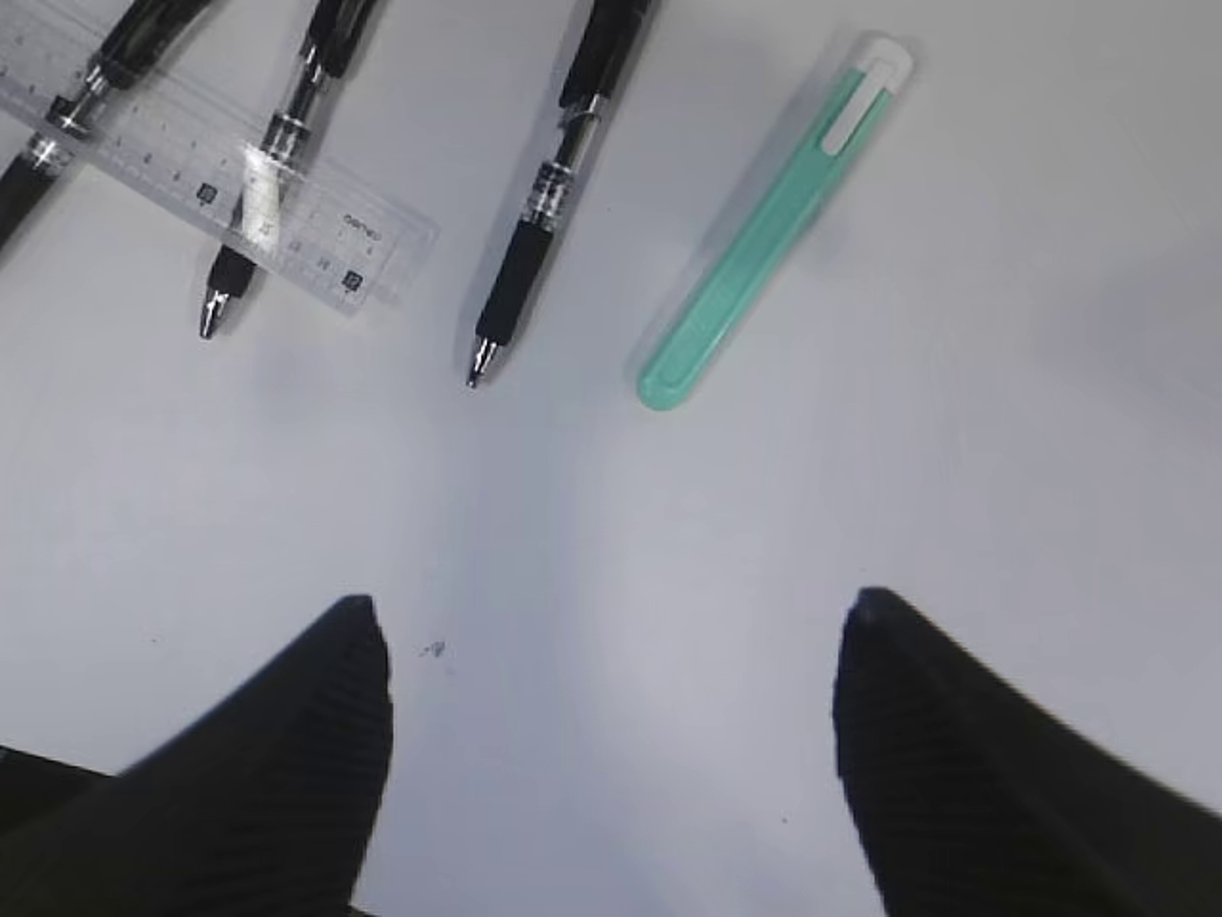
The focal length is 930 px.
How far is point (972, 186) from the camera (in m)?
0.287
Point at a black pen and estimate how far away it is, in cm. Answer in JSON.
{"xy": [600, 52], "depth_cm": 27.8}
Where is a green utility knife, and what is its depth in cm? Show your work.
Position in the image: (881, 67)
Endpoints: (652, 406), (899, 42)
Size in the image = sqrt((899 - 652)^2 + (406 - 42)^2) = 440 px
Actual size ≈ 12.8 cm
Depth = focal length * actual size / size in the image = 930 * 12.8 / 440 = 27.1 cm
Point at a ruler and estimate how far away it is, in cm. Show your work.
Position in the image: (172, 142)
Endpoints: (167, 209), (228, 105)
Size in the image = sqrt((228 - 167)^2 + (209 - 105)^2) = 121 px
Actual size ≈ 3.7 cm
Depth = focal length * actual size / size in the image = 930 * 3.7 / 121 = 28.4 cm
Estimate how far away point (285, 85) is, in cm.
29.0
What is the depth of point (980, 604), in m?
0.301
